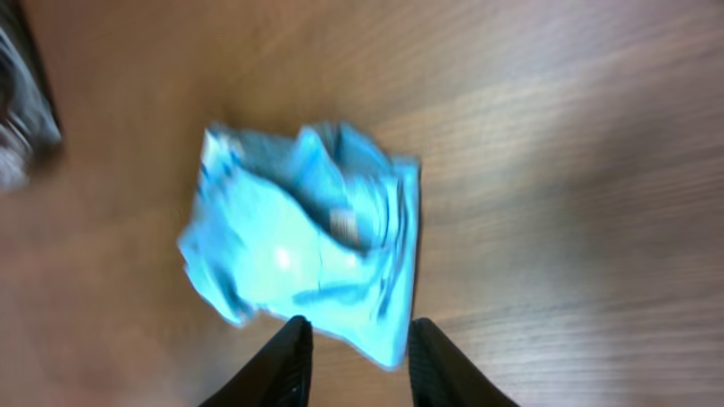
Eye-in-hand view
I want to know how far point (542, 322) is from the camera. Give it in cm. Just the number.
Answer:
27.6
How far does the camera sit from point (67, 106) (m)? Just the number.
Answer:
0.508
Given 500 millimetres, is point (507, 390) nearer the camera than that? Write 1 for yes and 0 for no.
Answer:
1
